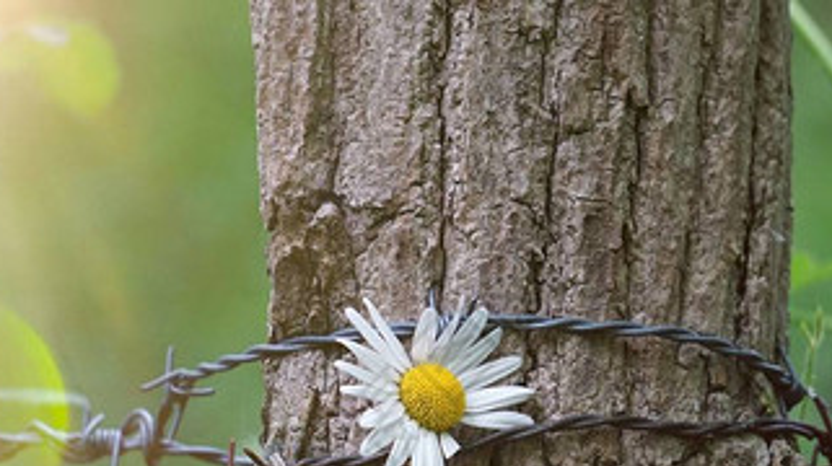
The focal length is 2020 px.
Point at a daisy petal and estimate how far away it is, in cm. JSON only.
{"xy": [390, 337], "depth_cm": 49.7}
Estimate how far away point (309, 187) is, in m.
0.522
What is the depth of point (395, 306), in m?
0.512
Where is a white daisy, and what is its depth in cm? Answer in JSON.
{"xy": [428, 389], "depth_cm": 49.5}
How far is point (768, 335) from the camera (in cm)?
53.7
